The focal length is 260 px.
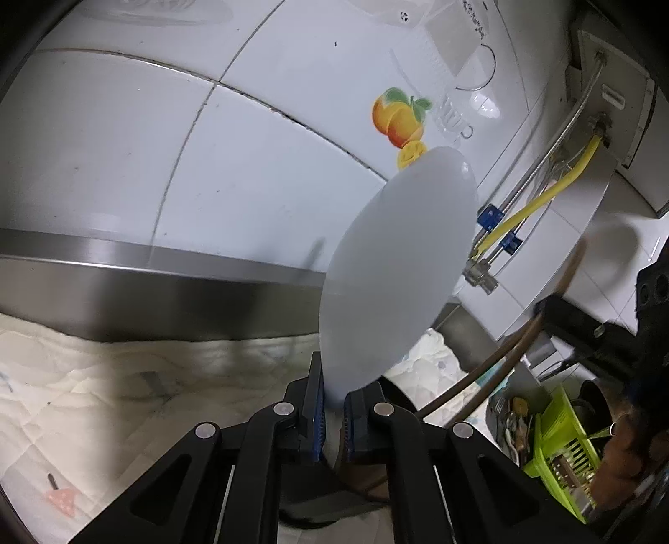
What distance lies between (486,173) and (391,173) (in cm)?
19.0

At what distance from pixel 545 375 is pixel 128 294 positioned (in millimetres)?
980

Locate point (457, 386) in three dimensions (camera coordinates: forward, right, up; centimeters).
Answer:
(16.1, 8.8, -6.9)

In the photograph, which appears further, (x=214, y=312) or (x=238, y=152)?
(x=214, y=312)

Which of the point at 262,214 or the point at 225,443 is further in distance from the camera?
the point at 262,214

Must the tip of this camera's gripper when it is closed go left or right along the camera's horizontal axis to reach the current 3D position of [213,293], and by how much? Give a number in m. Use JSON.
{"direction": "left", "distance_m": 0.083}

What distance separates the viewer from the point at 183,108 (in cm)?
9.2

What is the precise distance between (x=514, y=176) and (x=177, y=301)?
0.510m

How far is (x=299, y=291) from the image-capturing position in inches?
8.50

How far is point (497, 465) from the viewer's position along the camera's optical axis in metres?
0.048

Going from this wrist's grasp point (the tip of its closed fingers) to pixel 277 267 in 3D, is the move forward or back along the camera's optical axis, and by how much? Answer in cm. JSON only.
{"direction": "forward", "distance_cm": 8.2}

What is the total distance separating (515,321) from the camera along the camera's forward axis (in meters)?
0.520

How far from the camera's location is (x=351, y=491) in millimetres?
98

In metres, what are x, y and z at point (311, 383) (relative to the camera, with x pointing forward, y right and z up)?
(0.095, -0.009, -0.036)

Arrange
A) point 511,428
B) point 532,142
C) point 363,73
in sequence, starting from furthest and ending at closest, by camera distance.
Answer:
1. point 511,428
2. point 532,142
3. point 363,73

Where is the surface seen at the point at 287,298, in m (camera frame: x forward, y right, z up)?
(0.212, -0.040, -0.006)

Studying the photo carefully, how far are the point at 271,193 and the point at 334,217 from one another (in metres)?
0.065

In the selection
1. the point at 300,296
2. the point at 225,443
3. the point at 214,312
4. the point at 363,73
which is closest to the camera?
the point at 225,443

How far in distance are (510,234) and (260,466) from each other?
0.542 meters

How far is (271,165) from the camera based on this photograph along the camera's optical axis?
0.492 feet

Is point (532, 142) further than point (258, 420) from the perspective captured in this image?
Yes

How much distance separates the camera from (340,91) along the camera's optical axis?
0.428 feet

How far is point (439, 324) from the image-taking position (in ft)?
2.050

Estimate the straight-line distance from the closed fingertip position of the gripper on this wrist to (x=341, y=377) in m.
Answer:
0.035

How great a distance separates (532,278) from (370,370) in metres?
0.611

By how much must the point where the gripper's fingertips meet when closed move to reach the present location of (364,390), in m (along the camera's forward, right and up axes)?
(-0.038, 0.012, -0.003)

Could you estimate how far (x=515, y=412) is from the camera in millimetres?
561
